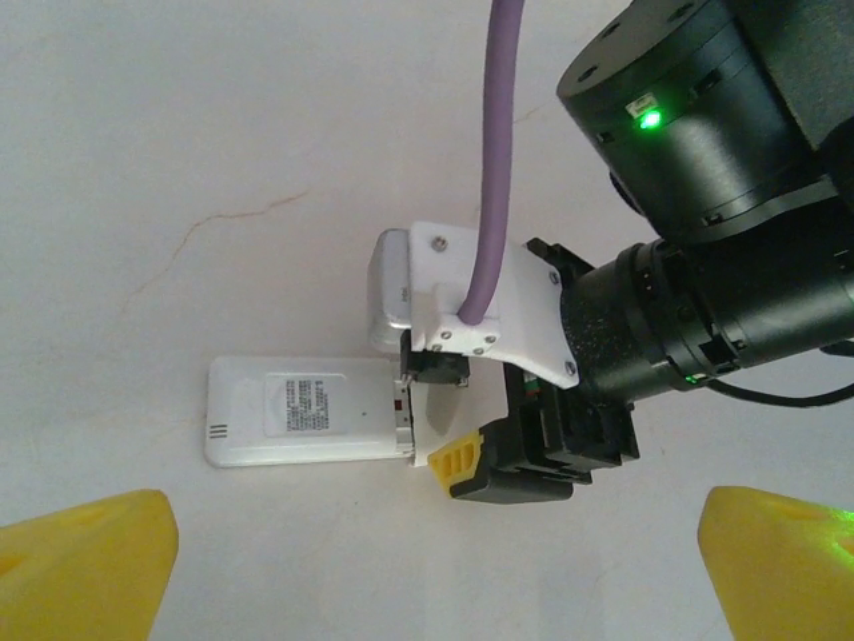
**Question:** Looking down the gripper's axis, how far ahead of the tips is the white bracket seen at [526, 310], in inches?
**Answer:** 4.2 in

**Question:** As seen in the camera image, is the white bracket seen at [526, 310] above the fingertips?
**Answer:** Yes

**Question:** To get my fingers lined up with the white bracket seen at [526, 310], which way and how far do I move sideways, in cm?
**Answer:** Right 3.4 cm

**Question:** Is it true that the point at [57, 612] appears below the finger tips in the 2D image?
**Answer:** Yes

